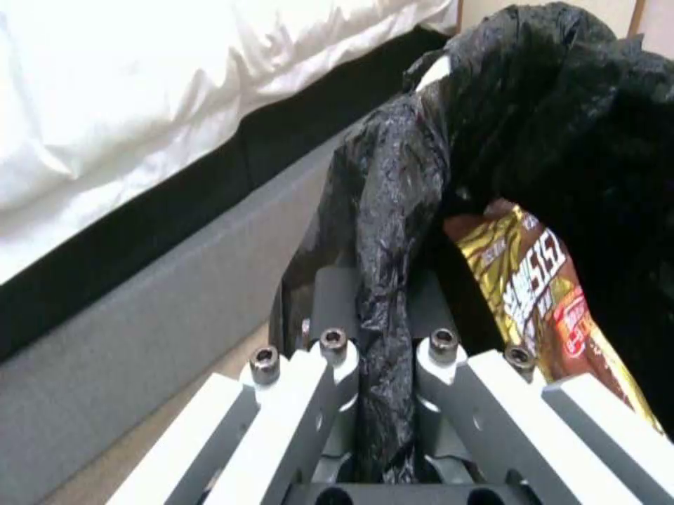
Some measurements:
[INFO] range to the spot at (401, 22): 0.746 meters
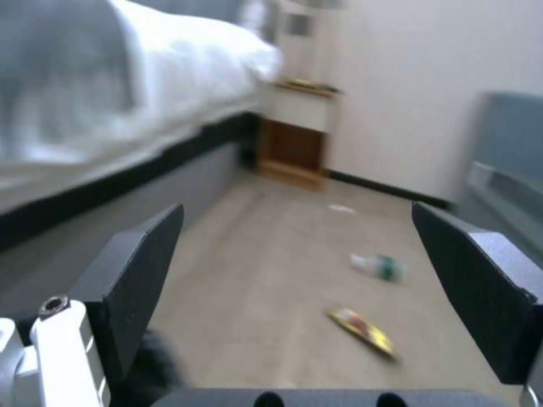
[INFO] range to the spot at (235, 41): 1.298 meters
